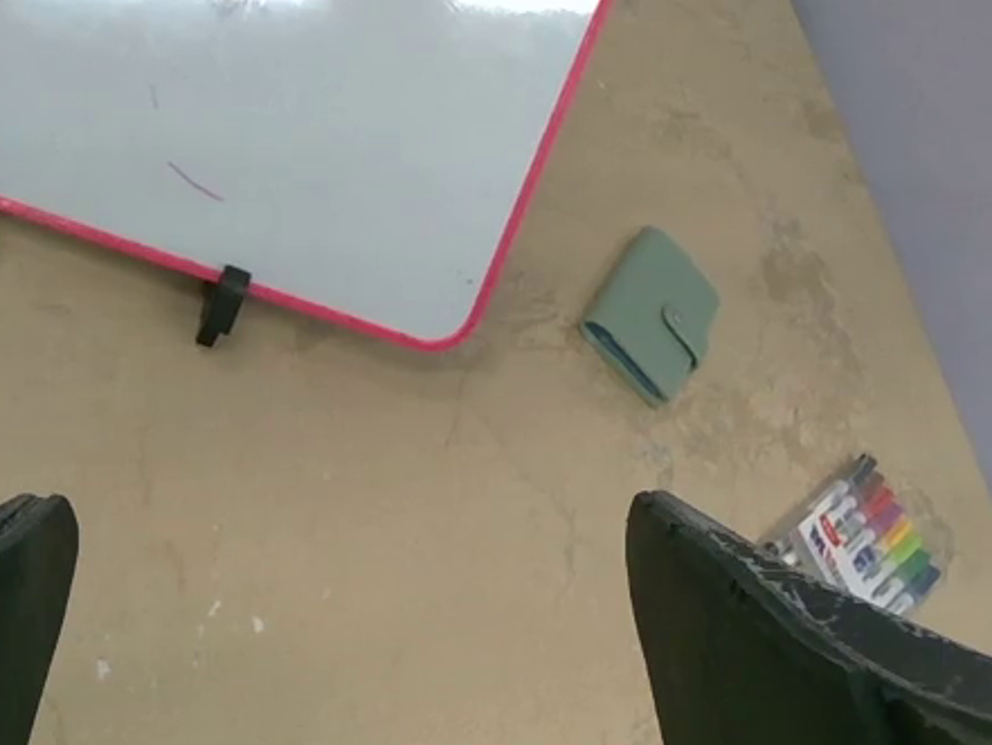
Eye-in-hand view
how far ahead along the gripper direction is the whiteboard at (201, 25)
Use centimeters.
Answer: Roughly 30.4 centimetres.
How far left/right must the TCP travel to sit in line with the whiteboard (centimeters)?
Answer: About 7.7 centimetres to the left.
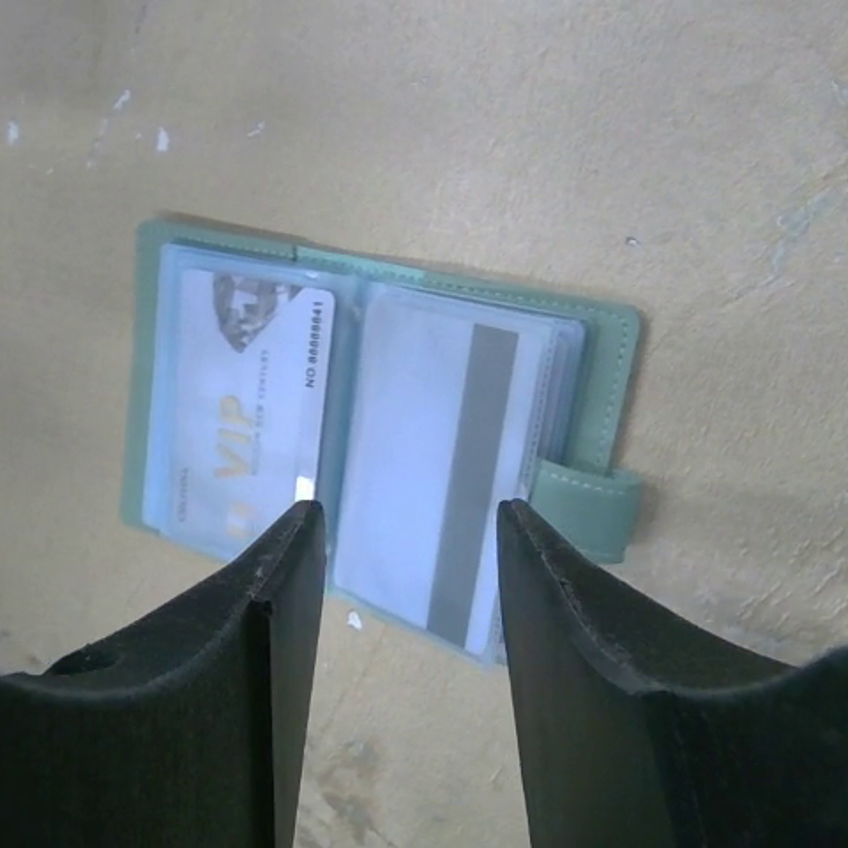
how far ahead along the gripper direction is the whitish credit card at (255, 322)
Use centimeters.
Answer: Roughly 8.4 centimetres.
How far left/right must the TCP travel to sit in line with the whitish credit card at (255, 322) (centimeters)?
Answer: About 4.6 centimetres to the left.
